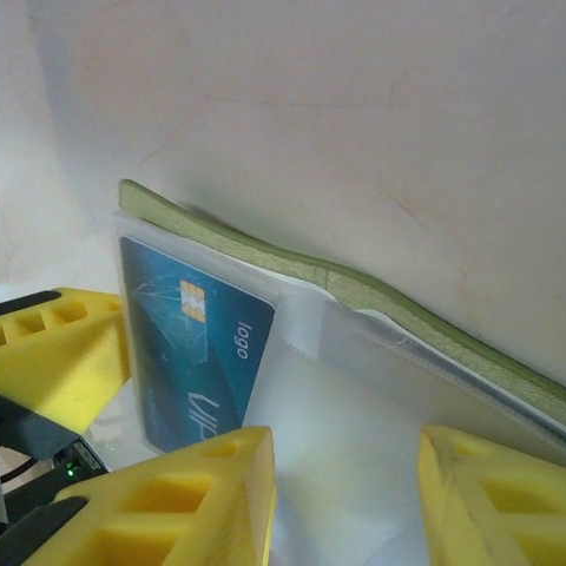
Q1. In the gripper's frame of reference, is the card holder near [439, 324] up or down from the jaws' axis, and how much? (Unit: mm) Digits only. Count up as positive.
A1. 23

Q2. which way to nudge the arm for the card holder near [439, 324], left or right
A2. right

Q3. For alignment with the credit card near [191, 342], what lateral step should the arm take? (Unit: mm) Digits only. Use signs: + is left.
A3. 44

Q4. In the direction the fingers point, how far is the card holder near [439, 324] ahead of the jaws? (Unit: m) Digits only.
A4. 0.010

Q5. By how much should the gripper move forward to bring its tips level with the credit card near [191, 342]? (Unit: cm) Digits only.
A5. 4.0

